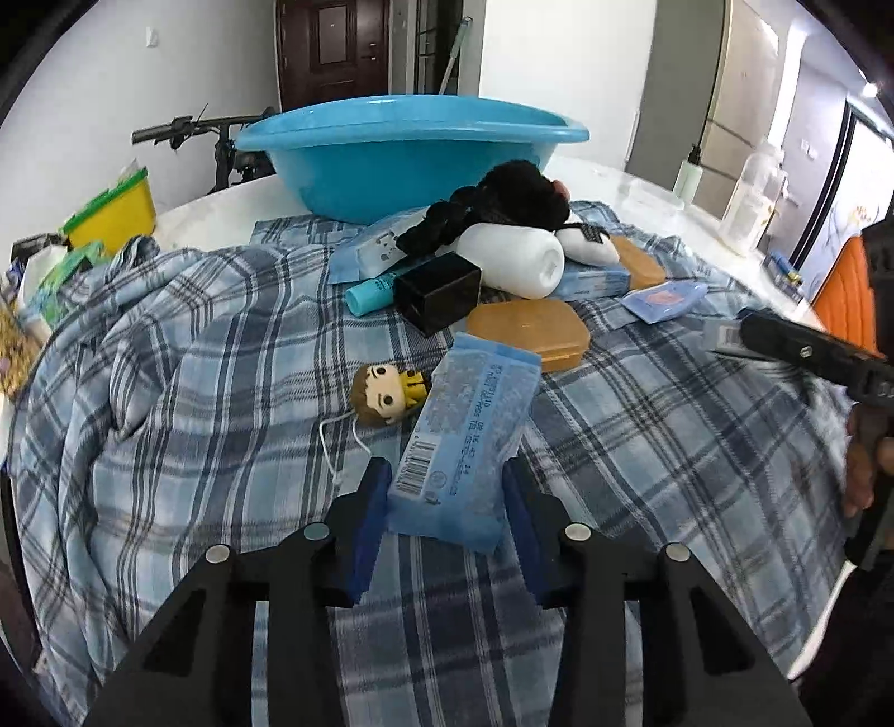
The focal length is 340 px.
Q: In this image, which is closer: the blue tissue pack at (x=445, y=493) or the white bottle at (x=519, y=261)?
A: The blue tissue pack.
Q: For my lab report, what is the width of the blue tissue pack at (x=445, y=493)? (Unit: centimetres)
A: Approx. 3.5 centimetres.
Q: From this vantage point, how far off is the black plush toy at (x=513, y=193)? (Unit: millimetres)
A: Approx. 178 millimetres.
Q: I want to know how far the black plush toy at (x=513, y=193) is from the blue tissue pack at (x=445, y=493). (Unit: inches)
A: Approx. 6.6 inches.
